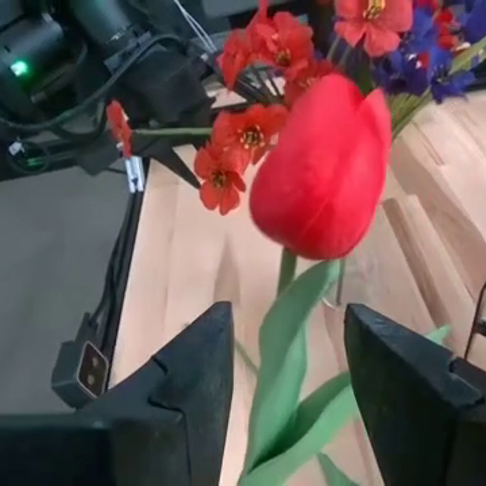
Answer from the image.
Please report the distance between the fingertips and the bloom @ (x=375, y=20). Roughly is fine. about 6in
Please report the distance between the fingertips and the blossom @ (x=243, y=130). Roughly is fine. about 4in
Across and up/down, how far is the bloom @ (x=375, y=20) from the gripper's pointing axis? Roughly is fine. right 2in, up 3in
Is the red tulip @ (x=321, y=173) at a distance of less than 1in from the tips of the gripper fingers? no
